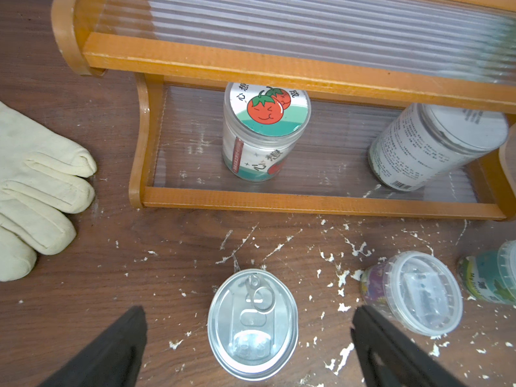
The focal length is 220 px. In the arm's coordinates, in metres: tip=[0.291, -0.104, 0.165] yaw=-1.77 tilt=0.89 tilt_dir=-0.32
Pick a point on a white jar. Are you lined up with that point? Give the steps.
White jar: pixel (267, 113)
Going straight down, the gripper lands at: (230, 307)
Error right in the picture ~ 0.027 m
Error up in the picture ~ 0.150 m
Picture right, in the arm's axes = (cos(yaw), sin(yaw)) = (cos(-1.77), sin(-1.77)) = (-0.198, -0.980)
Picture up, in the arm's axes = (-sin(yaw), cos(yaw)) = (0.980, -0.198)
Move = error right * picture right + error up * picture up = 0.027 * (-0.198, -0.980) + 0.150 * (0.980, -0.198) = (0.142, -0.056) m
Goal = tip + move = (0.291, -0.104) + (0.142, -0.056) = (0.433, -0.160) m
Distance to move = sqrt(0.142**2 + (-0.056)**2) = 0.153 m
Lined up (within 0.02 m)? 0.153 >= 0.02, so no
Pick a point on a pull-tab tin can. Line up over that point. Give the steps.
Pull-tab tin can: pixel (252, 316)
Going straight down, the gripper lands at: (230, 307)
Error right in the picture ~ 0.019 m
Error up in the picture ~ -0.007 m
Picture right, in the arm's axes = (cos(yaw), sin(yaw)) = (cos(-1.77), sin(-1.77)) = (-0.198, -0.980)
Picture up, in the arm's axes = (-sin(yaw), cos(yaw)) = (0.980, -0.198)
Move = error right * picture right + error up * picture up = 0.019 * (-0.198, -0.980) + (-0.007) * (0.980, -0.198) = (-0.011, -0.017) m
Goal = tip + move = (0.291, -0.104) + (-0.011, -0.017) = (0.280, -0.121) m
Distance to move = sqrt((-0.011)**2 + (-0.017)**2) = 0.02025 m
Lined up to begin with (within 0.02 m)? 0.02025 >= 0.02, so no
